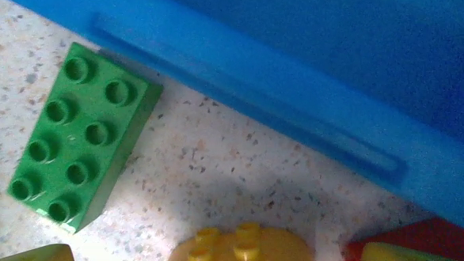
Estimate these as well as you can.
Is the green lego near x=95, y=114 inside a full-height crop that spans from the image's right edge to the gripper?

no

If this photo were rotated 180 degrees, which side would the blue tray near x=336, y=47 be on, left or right?

left

